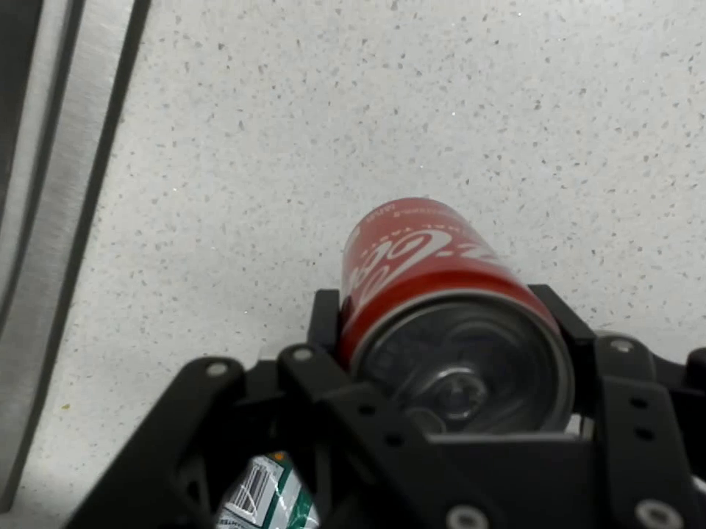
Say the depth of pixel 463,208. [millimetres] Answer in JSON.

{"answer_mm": 269}

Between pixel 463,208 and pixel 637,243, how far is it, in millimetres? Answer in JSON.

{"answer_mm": 87}

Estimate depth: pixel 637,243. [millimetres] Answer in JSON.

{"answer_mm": 271}

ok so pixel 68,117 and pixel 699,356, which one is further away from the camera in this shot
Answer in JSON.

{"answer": "pixel 68,117"}

